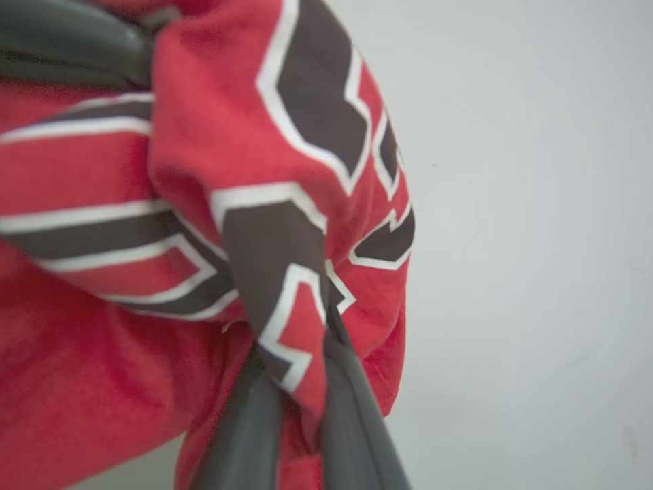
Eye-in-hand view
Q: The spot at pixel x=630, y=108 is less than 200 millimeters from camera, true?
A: no
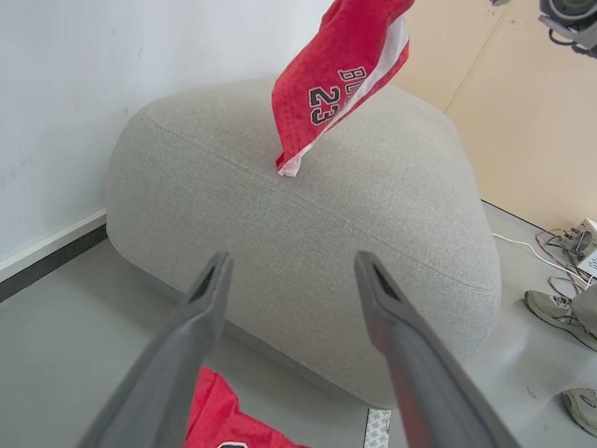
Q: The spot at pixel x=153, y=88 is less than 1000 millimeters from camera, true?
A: yes
